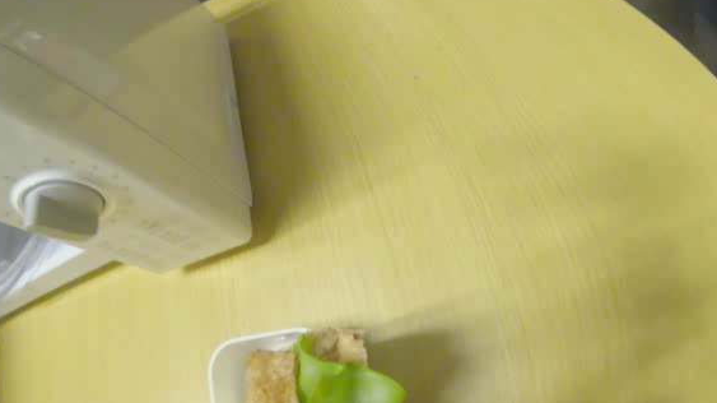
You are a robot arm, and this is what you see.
<question>how much further is the spot at (108, 287) than the spot at (358, 240) from the cam
Spell it out.</question>
<answer>four centimetres</answer>
<question>The white microwave at pixel (75, 146) and the spot at (418, 265): which of them is farther from the lens?</question>
<answer>the spot at (418, 265)</answer>
<question>Where along the depth axis is the spot at (74, 171), counting from the camera? Spell it out.</question>
<answer>fourteen centimetres</answer>
<question>Measure the spot at (358, 240) to the white microwave at pixel (75, 146), straight line. Spell it out.</question>
<answer>seventeen centimetres</answer>
<question>what is distance of the spot at (373, 143) to the camera
Spell it out.</question>
<answer>twenty-eight centimetres</answer>
<question>How far apart, point to point, are the spot at (74, 171) and the spot at (108, 287)? Spell it out.</question>
<answer>nineteen centimetres</answer>
